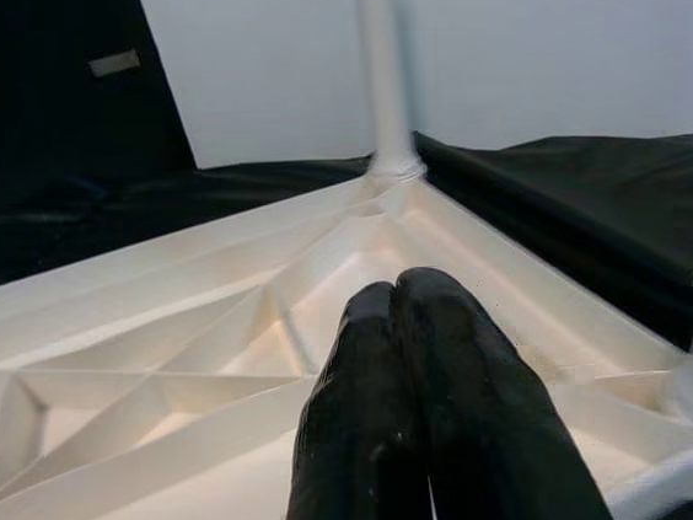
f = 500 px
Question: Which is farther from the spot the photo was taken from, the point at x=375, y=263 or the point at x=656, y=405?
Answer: The more distant is the point at x=375, y=263.

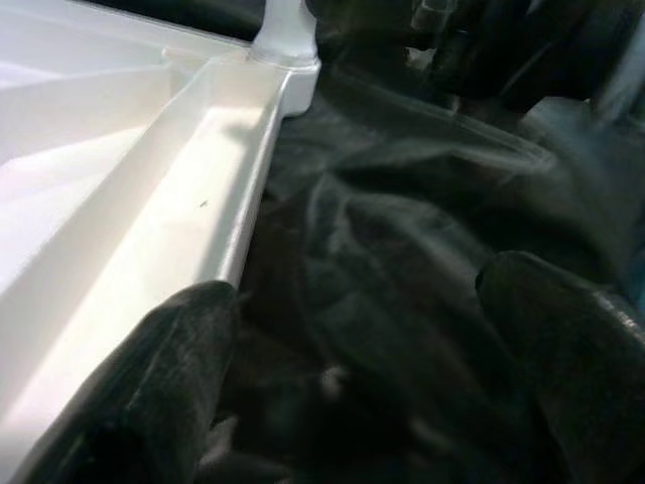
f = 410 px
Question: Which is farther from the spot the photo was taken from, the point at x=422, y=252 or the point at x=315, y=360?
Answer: The more distant is the point at x=422, y=252.

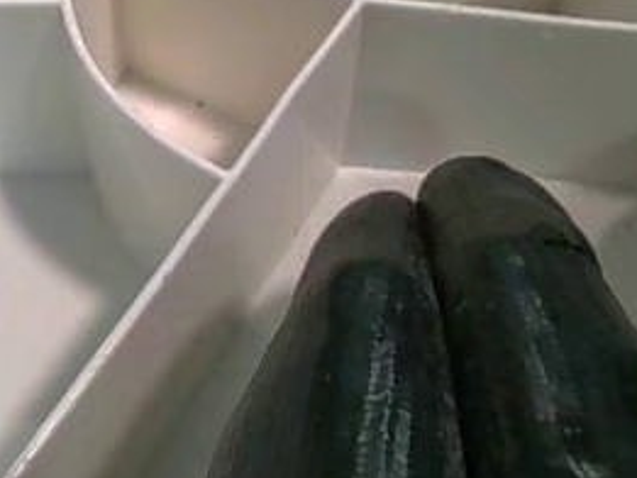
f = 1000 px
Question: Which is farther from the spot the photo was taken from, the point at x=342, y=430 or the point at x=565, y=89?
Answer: The more distant is the point at x=565, y=89.

